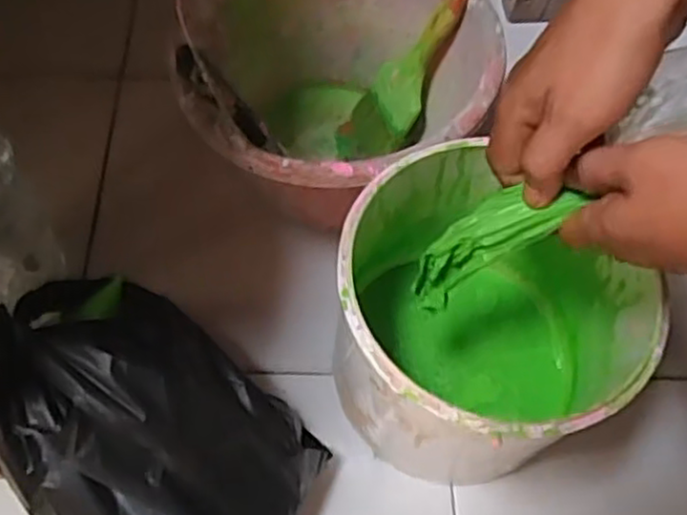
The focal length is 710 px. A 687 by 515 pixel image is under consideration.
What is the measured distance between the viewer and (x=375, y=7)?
0.605 m

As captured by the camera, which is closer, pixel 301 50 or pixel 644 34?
pixel 644 34

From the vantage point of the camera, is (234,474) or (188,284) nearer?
(234,474)

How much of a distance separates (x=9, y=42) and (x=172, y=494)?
104.3cm

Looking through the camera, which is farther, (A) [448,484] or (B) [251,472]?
(A) [448,484]

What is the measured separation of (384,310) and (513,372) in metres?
0.108

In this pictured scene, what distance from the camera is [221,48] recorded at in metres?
0.574

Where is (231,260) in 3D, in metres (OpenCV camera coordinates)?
(-0.094, 0.002, 0.584)

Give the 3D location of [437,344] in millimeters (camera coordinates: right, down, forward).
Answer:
(72, 67, 571)

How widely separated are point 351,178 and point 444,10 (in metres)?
0.176

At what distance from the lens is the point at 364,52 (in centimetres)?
64.9

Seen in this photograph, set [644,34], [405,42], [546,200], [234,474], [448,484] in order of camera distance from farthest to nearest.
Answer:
[405,42] > [448,484] > [234,474] > [546,200] > [644,34]

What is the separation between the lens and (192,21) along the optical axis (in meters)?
0.537

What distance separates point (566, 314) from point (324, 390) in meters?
0.188

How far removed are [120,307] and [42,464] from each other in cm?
10.4

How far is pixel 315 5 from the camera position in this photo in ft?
2.009

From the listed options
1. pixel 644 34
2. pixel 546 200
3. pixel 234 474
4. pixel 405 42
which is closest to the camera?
pixel 644 34

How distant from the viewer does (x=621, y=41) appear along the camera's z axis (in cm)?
32.0

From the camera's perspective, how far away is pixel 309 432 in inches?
21.25

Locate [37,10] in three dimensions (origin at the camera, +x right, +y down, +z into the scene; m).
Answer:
(-0.532, -0.429, 1.165)

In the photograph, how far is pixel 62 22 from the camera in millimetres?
1207

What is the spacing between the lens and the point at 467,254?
1.324 feet

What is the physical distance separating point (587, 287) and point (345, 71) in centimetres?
30.5
